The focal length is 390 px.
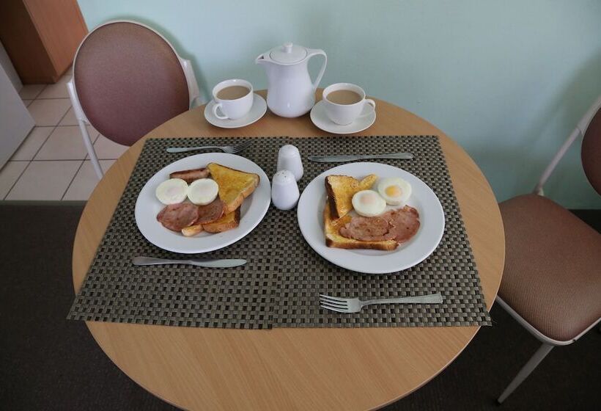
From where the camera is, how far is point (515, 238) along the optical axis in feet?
3.82

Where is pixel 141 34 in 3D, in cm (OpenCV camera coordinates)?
(-53, -57, 132)

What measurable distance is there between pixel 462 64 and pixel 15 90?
2.44m

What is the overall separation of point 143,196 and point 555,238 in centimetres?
115

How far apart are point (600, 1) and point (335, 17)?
0.79 meters

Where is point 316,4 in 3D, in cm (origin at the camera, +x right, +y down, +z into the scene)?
(5, -66, 129)

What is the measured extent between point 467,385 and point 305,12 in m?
1.36

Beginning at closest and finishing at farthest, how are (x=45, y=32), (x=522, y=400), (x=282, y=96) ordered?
1. (x=282, y=96)
2. (x=522, y=400)
3. (x=45, y=32)

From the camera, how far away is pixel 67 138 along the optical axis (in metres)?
2.41

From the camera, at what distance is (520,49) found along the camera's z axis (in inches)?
51.8

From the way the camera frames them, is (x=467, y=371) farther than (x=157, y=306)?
Yes

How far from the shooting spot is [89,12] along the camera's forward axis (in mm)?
1386

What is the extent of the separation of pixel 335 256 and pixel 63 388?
1.22 metres

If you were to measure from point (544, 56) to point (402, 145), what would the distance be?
71cm

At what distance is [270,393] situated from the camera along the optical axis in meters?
0.63

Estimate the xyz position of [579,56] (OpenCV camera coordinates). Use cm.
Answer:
(92, -49, 130)

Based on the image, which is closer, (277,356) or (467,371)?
(277,356)

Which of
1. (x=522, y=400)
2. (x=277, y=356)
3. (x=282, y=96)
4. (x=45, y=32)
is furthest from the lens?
(x=45, y=32)

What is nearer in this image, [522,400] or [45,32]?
[522,400]

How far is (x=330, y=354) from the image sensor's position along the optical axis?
2.17 feet

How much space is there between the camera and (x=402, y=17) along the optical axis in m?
1.29

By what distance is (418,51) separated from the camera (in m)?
1.37

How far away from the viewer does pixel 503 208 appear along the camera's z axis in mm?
1251
